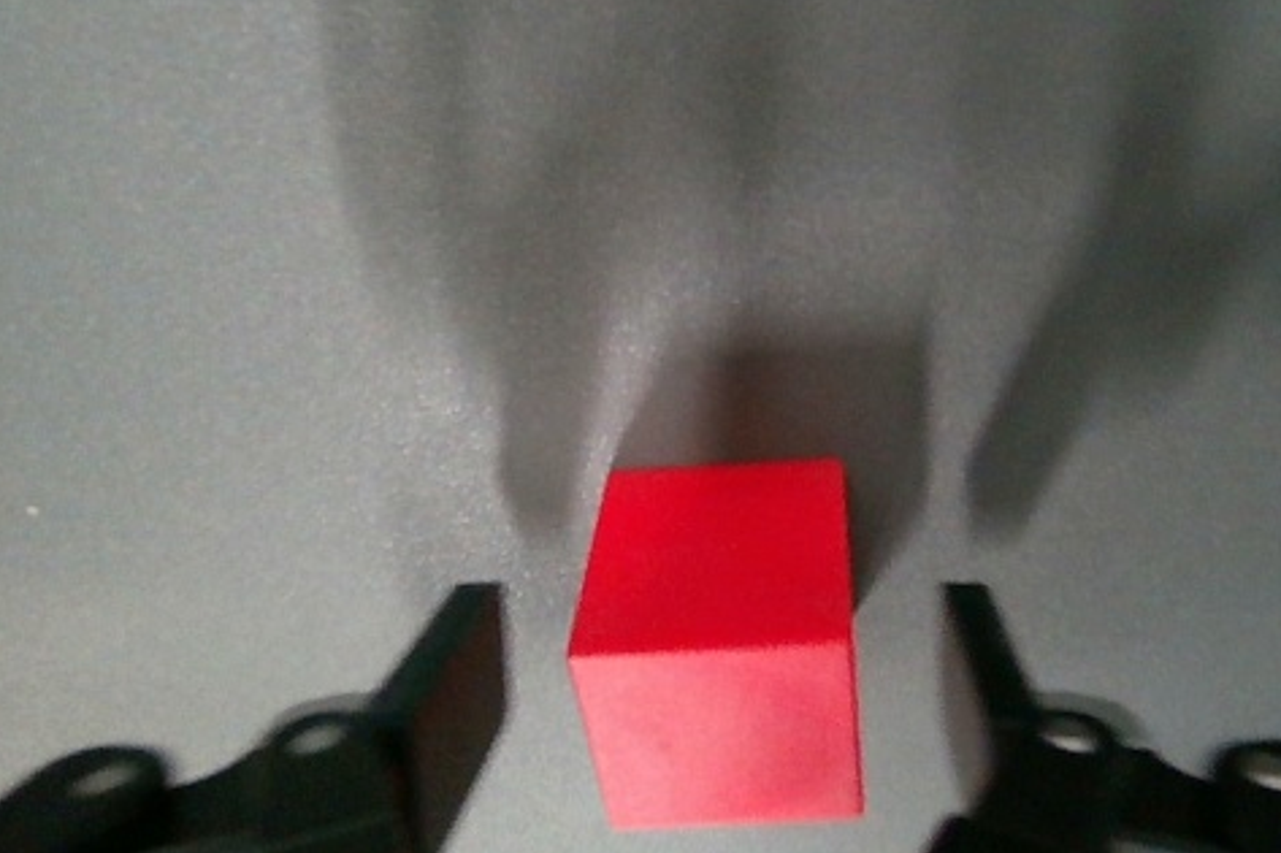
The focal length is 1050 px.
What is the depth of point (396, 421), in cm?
15.3
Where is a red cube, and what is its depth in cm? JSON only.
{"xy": [710, 643], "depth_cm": 12.4}
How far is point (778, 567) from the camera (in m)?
0.135
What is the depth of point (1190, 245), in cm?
13.5
